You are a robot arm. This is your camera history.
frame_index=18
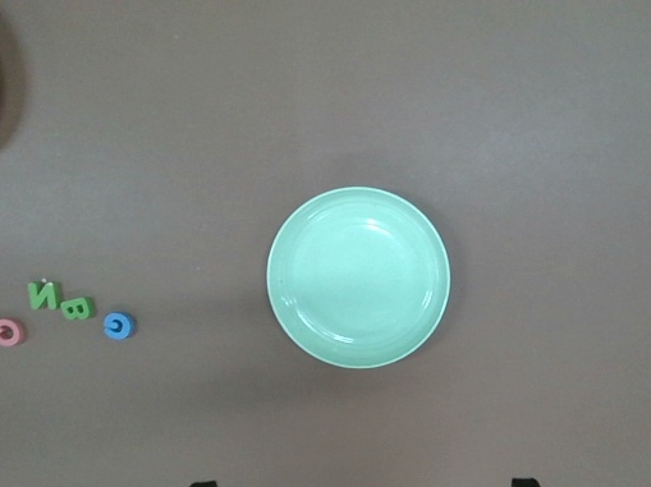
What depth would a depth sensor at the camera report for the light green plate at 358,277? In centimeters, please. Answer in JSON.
{"result_cm": 55.6}
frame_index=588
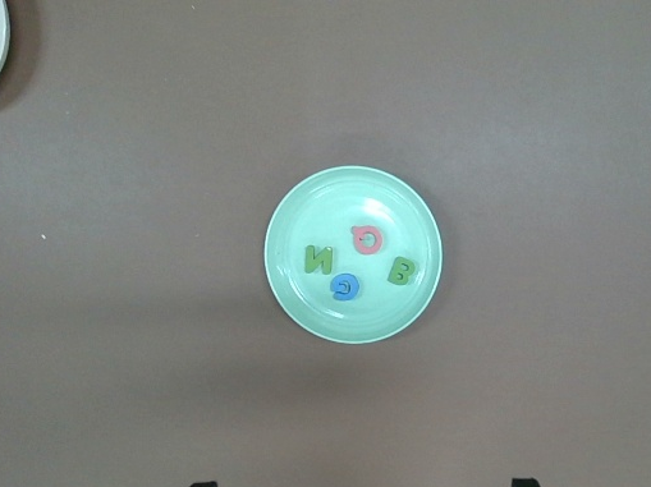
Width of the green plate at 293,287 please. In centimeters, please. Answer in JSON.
{"result_cm": 20.0}
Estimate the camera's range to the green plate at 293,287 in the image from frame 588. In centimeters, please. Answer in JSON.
{"result_cm": 57.1}
